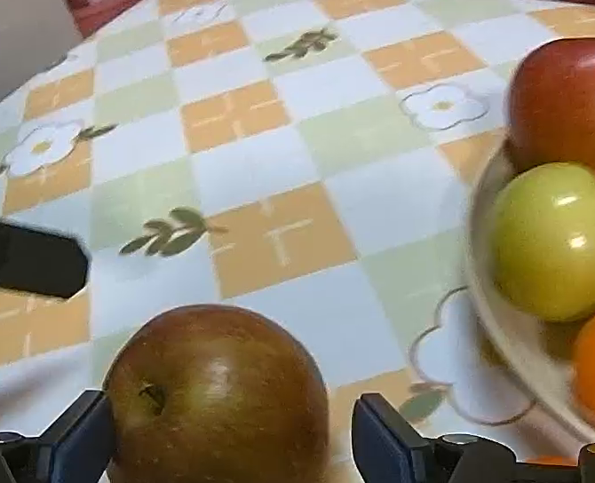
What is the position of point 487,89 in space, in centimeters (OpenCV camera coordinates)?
(9.8, -7.8, 32.6)

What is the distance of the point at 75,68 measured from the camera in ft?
1.556

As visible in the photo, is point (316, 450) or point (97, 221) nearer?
point (316, 450)

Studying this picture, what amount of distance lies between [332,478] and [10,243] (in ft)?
0.376

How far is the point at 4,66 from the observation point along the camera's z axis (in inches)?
43.10

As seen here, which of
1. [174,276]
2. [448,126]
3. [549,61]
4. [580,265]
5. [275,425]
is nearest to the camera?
[275,425]

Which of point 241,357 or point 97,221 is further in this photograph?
point 97,221

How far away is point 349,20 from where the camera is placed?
0.423 m

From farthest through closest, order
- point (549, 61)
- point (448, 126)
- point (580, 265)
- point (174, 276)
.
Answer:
point (448, 126)
point (174, 276)
point (549, 61)
point (580, 265)

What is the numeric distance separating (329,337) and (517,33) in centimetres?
24.0

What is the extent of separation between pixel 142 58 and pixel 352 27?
0.152 meters

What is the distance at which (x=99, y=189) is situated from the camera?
13.34 inches

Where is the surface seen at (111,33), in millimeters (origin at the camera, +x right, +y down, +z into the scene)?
(-152, -174, 516)

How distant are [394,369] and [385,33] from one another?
251 millimetres

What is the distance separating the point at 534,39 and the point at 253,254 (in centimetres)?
21.5

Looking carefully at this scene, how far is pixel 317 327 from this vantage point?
9.33 inches

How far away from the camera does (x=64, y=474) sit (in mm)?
95

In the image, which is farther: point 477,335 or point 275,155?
point 275,155

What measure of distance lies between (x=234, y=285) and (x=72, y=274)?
92 mm

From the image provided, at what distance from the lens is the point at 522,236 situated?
0.190 meters

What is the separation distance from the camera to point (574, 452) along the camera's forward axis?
0.580 ft

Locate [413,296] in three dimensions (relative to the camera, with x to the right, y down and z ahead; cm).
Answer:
(4.2, 2.0, 23.7)

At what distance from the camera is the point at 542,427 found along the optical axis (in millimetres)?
186
